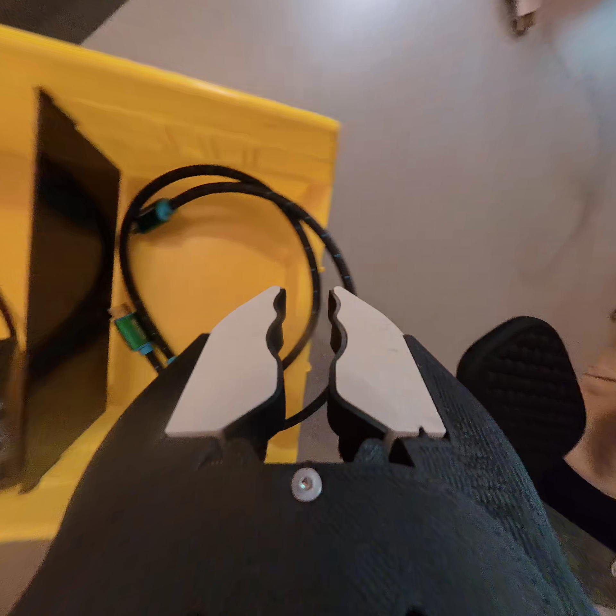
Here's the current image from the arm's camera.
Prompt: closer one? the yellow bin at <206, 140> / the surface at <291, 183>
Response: Closer: the yellow bin at <206, 140>

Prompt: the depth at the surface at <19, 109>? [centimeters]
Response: I'd estimate 13.4 centimeters.

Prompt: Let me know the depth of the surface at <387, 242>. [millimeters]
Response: Approximately 246 millimeters.

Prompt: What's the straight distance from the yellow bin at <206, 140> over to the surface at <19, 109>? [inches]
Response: About 3.7 inches apart.

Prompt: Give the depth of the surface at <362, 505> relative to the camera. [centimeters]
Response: 4.7 centimeters, roughly.

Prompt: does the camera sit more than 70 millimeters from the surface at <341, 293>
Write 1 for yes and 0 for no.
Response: 1

